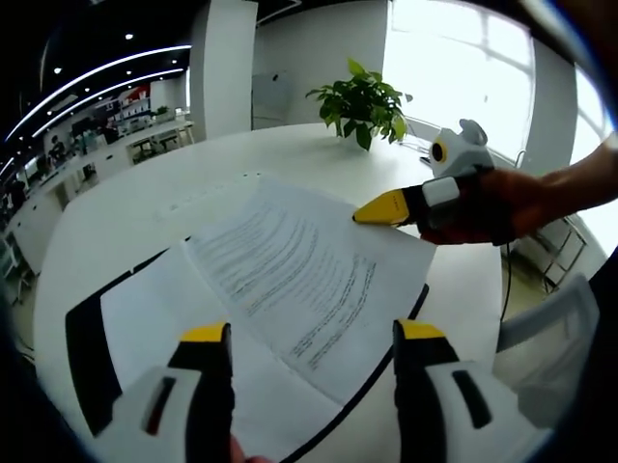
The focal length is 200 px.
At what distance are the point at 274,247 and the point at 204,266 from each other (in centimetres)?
9.9

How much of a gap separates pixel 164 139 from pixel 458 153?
168.03 inches

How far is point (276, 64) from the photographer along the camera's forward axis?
238.7cm

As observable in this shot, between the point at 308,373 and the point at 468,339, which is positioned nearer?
the point at 308,373

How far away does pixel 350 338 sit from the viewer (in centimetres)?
17.7

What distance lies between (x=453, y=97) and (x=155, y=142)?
15.783ft

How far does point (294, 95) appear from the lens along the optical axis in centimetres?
251.7

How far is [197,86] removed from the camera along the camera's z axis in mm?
1829

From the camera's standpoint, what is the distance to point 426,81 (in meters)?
1.482

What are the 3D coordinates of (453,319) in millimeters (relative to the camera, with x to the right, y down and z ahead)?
(183, 114, 198)

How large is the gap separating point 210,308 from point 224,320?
2.4 centimetres

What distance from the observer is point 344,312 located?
0.200 metres

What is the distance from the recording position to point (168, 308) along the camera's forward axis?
0.601 ft

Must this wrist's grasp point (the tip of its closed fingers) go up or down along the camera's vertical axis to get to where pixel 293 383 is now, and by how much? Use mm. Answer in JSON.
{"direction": "down", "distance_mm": 73}

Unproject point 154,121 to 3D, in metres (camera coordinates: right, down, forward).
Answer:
(-3.119, -2.188, 2.661)

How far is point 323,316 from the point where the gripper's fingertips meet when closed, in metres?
0.086

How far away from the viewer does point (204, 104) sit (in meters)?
1.918

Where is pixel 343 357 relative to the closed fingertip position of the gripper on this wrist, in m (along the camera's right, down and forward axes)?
(0.026, 0.058, 0.046)

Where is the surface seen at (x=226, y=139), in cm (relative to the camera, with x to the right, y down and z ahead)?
(-39.9, -43.2, 82.6)

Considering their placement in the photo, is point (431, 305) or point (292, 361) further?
point (431, 305)

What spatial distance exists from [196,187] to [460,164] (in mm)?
509

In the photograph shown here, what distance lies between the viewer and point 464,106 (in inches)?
53.24

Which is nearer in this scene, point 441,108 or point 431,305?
point 431,305

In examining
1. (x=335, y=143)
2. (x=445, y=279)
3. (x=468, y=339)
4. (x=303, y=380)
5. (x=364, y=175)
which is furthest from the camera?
(x=335, y=143)

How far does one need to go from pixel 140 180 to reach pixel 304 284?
643 millimetres

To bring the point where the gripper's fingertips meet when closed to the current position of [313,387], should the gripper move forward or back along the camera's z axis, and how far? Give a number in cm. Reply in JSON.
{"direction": "forward", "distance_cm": 2.3}

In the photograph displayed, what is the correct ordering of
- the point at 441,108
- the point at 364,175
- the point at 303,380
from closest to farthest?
the point at 303,380 < the point at 364,175 < the point at 441,108
